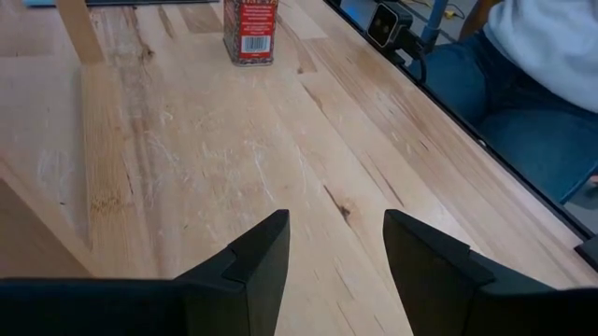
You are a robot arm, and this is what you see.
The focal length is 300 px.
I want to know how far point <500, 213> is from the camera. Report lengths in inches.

10.7 inches

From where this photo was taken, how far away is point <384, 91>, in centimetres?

36.5 centimetres

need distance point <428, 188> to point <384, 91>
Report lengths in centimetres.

14.3 centimetres

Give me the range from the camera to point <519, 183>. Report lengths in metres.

0.300 metres

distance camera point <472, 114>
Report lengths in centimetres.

63.1 centimetres

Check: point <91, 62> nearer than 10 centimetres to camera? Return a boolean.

False

